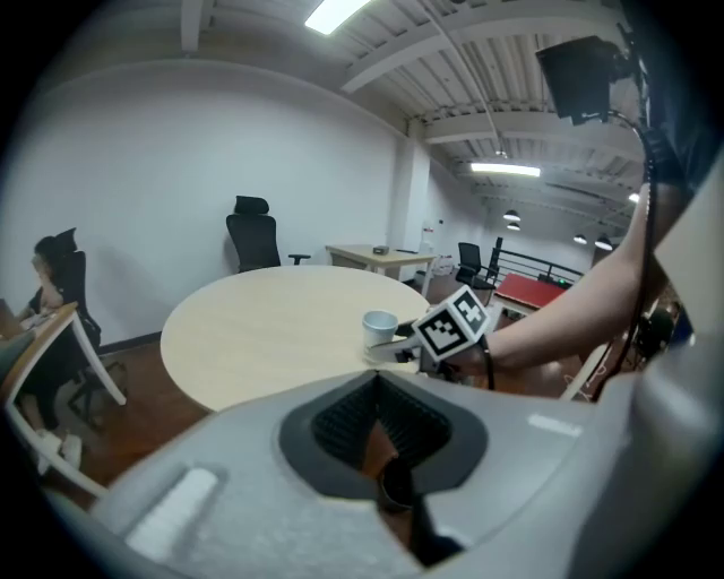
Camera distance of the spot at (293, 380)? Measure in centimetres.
About 26.6 cm.
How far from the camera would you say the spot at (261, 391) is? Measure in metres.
About 0.231 m.
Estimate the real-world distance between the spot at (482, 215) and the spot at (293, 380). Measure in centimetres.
About 639.3 cm.
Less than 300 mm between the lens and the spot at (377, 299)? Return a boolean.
False
